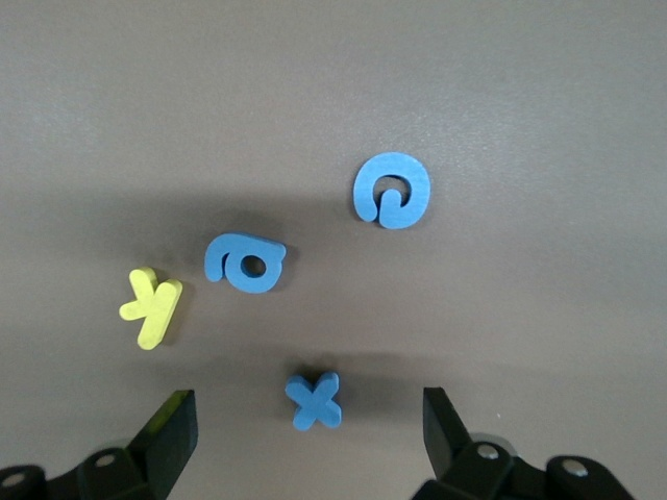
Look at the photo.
How far are pixel column 275, row 401 and pixel column 615, row 78 from each other (cm)? Digits only.
20.2

How far are pixel column 59, row 348 and pixel column 630, row 127 from each other (cm)? Digits only.
27.1

How far are pixel column 109, row 286 and pixel column 65, row 302 from each other (cm)? Digits only.
2.3

Is pixel column 65, row 302 located more distant from the camera compared to pixel column 615, row 78?
yes

Would you say pixel column 630, row 127 lies more than 40cm from where the camera is?
no

Would you say pixel column 275, row 401 sits under 35cm away from the camera?
yes

